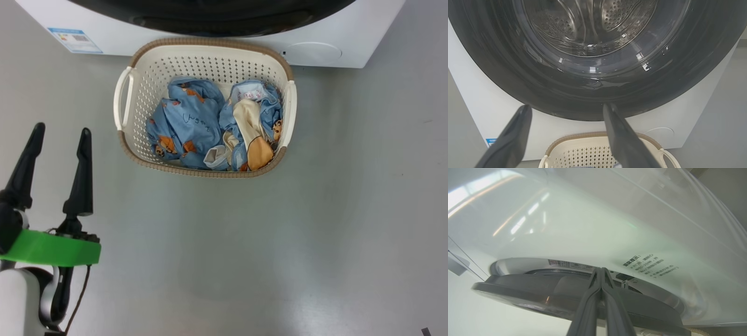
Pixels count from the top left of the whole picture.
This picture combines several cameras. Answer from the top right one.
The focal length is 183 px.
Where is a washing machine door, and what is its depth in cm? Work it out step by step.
Position in the image: (485, 65)
Endpoints: (457, 34), (741, 34)
Apparent size = 741 − 457 = 284 px
True size ≈ 46.0 cm
Depth = focal length × true size ÷ apparent size = 183 × 46.0 ÷ 284 = 29.6 cm
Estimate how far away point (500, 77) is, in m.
0.335
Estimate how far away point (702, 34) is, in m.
0.306
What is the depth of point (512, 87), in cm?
34.9
